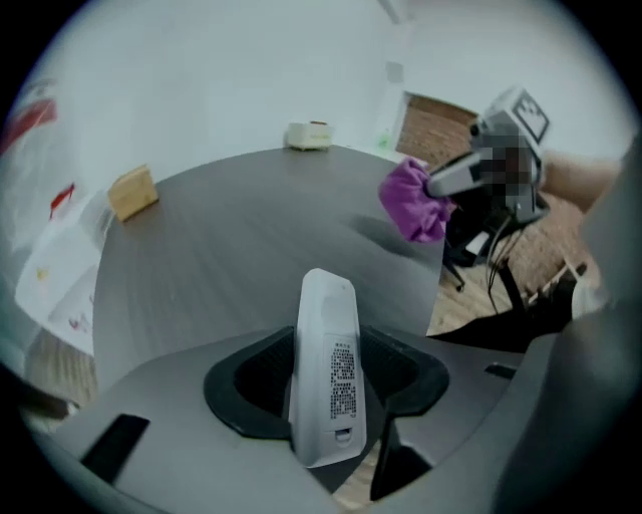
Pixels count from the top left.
**Give me the depth of the surface at <403, 184>. Measure in m. Answer in JSON.**
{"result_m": 0.154}

**How much distance separates the camera from the remote control seen at <326, 366>? Measure in m. Answer in JSON.**
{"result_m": 0.078}

**need distance the purple cloth seen at <413, 200> to the remote control seen at <326, 366>
Measure in m. Answer in JSON.**
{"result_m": 0.182}

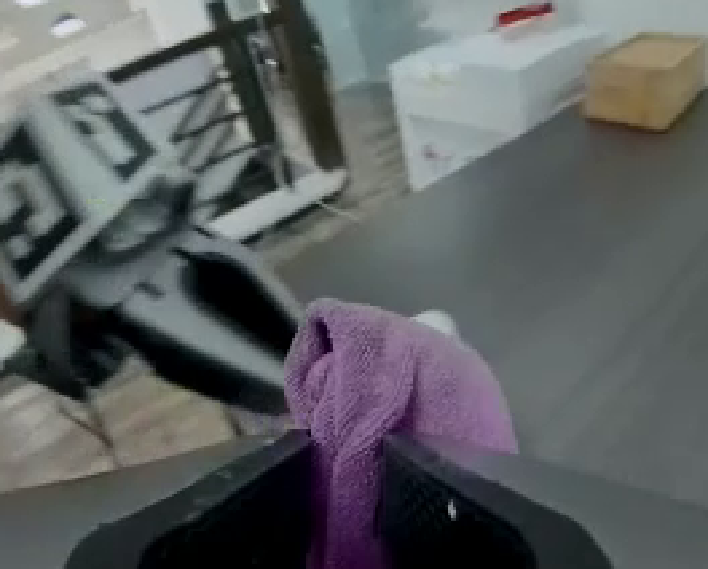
**Give me the depth of the surface at <132, 73>. Measure in m. Answer in JSON.**
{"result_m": 1.413}

**How much distance separates the camera from the cloth seen at <371, 441>? Measure in m. Answer in JSON.**
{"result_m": 0.107}

**need distance the surface at <355, 446> to the surface at <642, 320>
Measure in m. Answer in JSON.**
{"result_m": 0.235}

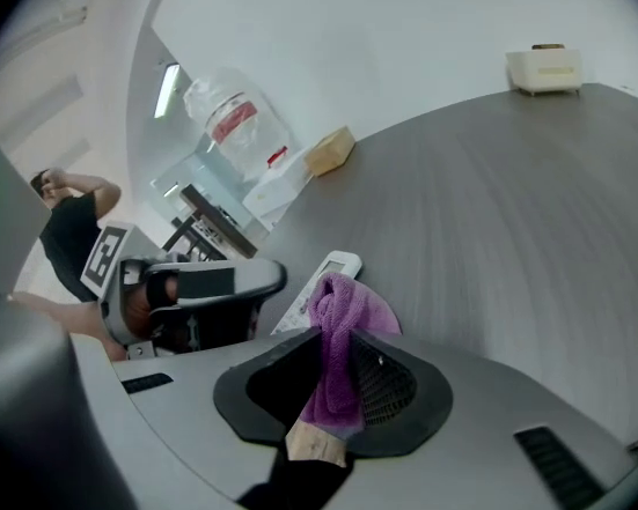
**Give me the depth of the small purple fleecy cloth seen at <347, 311>. Measure in m. Answer in JSON.**
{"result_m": 0.109}

**How much distance separates the camera from the surface at <214, 302>? Measure in m. Answer in JSON.**
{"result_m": 0.101}

**need distance the surface at <437, 209> to the small purple fleecy cloth seen at <347, 311>
Measure in m. Answer in JSON.**
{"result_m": 0.165}

